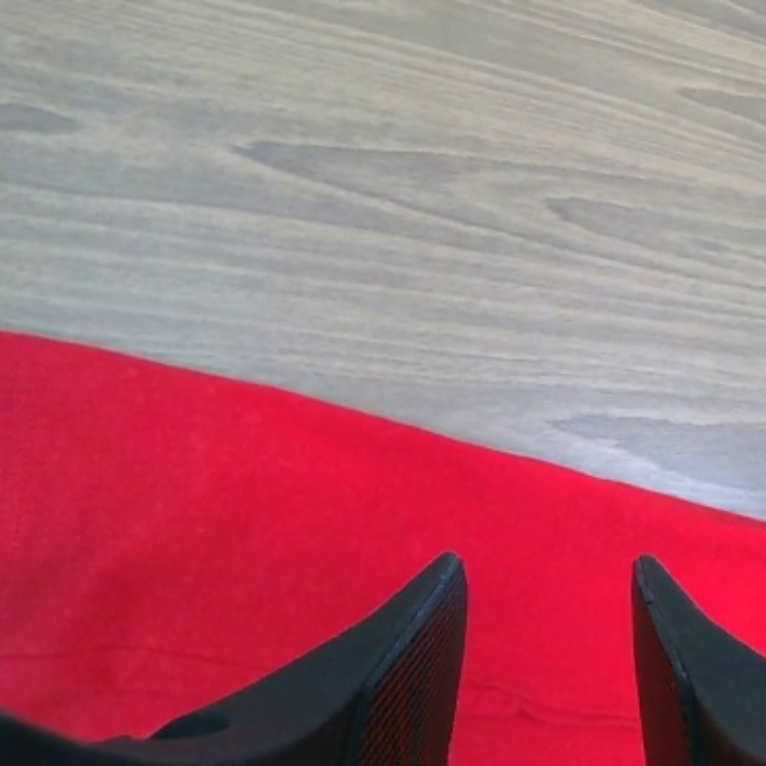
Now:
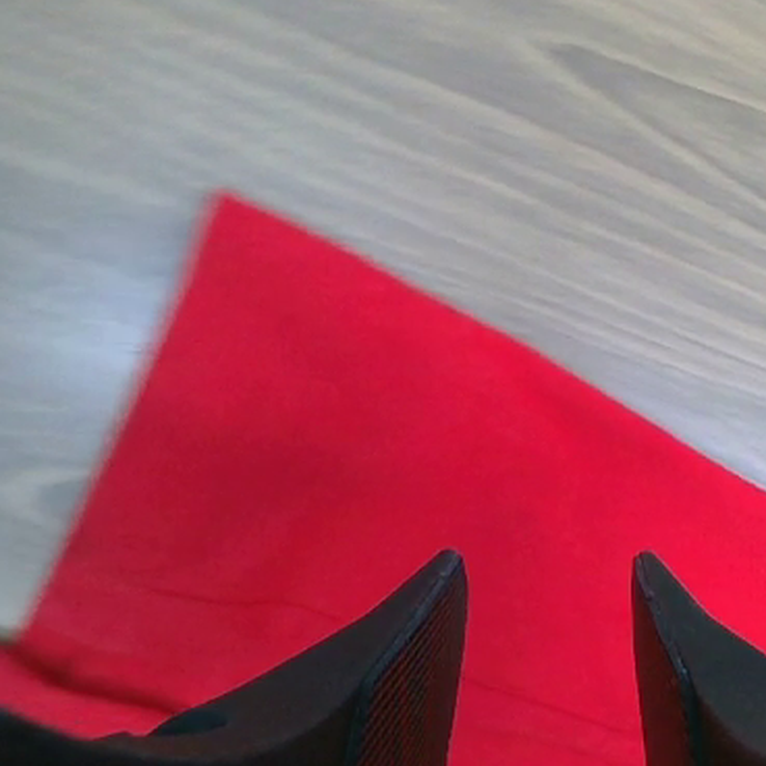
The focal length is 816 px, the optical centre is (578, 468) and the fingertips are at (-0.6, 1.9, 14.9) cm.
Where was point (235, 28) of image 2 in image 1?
out of view
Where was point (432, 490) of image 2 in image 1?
[232, 528]
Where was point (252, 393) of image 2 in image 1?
[47, 483]
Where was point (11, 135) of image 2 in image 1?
out of view
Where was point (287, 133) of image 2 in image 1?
[27, 270]
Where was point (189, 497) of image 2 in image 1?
[9, 578]
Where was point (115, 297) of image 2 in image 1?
out of view
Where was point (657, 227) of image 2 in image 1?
[371, 268]
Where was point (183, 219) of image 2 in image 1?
out of view
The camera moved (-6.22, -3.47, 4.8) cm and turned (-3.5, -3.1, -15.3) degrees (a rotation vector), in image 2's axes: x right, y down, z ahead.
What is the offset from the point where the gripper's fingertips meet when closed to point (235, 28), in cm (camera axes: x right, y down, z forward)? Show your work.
In image 1: out of view, so can't triangulate
Depth by eye ≈ 21.5 cm
Right of the camera ≈ -9.2 cm
Down from the camera ≈ -11.8 cm
Offset = (right, down, depth) - fingertips = (-9.2, -11.8, 21.5) - (-0.6, 1.9, 14.9) = (-8.6, -13.7, 6.6) cm
Is that point where the fingertips would close? no
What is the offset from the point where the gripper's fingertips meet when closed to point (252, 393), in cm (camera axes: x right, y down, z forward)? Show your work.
In image 1: (47, 483)
Lens distortion: small
Without the rotation = (47, 483) rotated by (3.5, 3.1, 15.3) degrees = (125, 303)
Disparity in x = 125 - 252 = -127 px
Pixels from centre = 125 - 578 = -453 px
Depth = (focal length * move right - pixels from centre * move ahead) / disparity = (816 * (-6.22) - (-453) * 4.8) / (-127) = (-5075.52 - (-2174.4)) / (-127) = -2901.12 / (-127) = 22.8 cm
Right of the camera = (x - centre x) * depth / focal length = (252 - 578) * 22.8 / 816 = -9.1 cm
Down from the camera = (y - centre y) * depth / focal length = (393 - 468) * 22.8 / 816 = -2.1 cm
Offset = (right, down, depth) - fingertips = (-9.1, -2.1, 22.8) - (-0.6, 1.9, 14.9) = (-8.5, -4.0, 7.9) cm
Is that point where the fingertips would close? no
